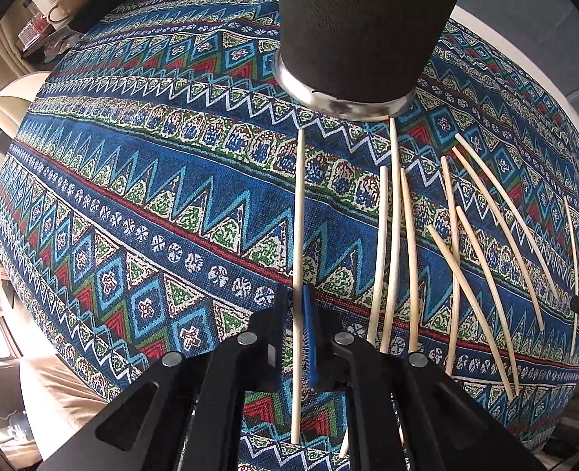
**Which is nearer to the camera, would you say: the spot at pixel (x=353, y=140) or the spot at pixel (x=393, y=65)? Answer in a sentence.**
Of the two, the spot at pixel (x=353, y=140) and the spot at pixel (x=393, y=65), the one nearest the camera is the spot at pixel (x=393, y=65).

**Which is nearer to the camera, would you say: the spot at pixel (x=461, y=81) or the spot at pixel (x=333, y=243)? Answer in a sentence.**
Of the two, the spot at pixel (x=461, y=81) and the spot at pixel (x=333, y=243), the one nearest the camera is the spot at pixel (x=333, y=243).

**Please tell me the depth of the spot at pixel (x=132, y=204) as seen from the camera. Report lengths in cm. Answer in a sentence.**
From the viewpoint of this photo, the spot at pixel (x=132, y=204) is 14.2 cm away.

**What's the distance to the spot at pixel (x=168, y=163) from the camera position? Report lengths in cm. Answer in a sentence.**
Looking through the camera, the spot at pixel (x=168, y=163) is about 14.7 cm away.

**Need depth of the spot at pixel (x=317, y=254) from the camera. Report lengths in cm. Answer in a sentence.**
Seen from the camera, the spot at pixel (x=317, y=254) lies at a depth of 13.5 cm.

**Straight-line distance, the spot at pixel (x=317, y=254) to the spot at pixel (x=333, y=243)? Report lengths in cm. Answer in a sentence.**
The spot at pixel (x=317, y=254) and the spot at pixel (x=333, y=243) sit about 1.1 cm from each other.

